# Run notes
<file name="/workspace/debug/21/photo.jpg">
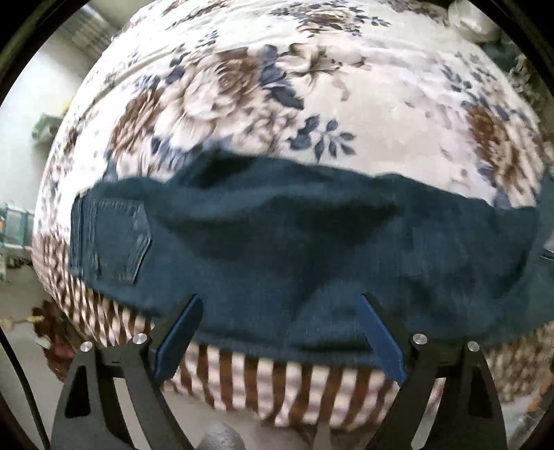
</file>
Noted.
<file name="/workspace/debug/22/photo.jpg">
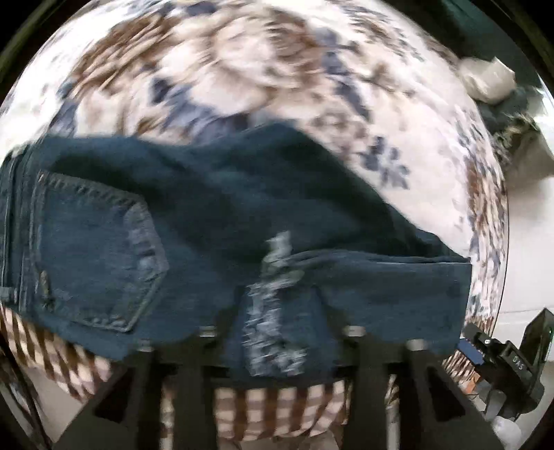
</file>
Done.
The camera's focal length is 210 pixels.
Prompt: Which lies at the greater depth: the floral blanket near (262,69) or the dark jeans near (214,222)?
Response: The floral blanket, by depth.

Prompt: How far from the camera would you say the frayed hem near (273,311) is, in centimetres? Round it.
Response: That's 13cm.

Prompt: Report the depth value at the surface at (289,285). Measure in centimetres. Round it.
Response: The surface at (289,285) sits about 14cm away.

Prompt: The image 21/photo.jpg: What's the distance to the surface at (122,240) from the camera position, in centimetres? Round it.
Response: I'd estimate 22cm.

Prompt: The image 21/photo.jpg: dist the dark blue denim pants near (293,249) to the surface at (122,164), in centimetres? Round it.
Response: Somewhere around 31cm.

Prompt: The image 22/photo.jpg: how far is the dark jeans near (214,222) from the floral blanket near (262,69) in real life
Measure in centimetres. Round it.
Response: 16cm or so.

